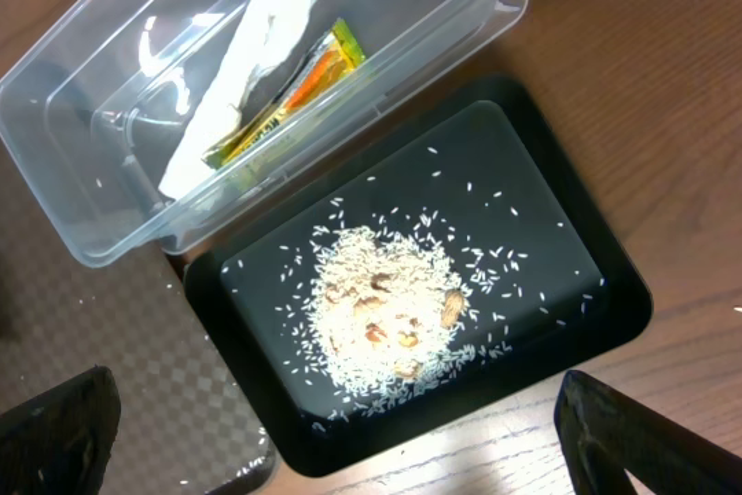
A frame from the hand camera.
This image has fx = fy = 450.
[INFO] sideways and up-down fingertip shift to the black tray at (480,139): 101 millimeters right, 10 millimeters up
[INFO] the black tray camera range: 306 millimeters
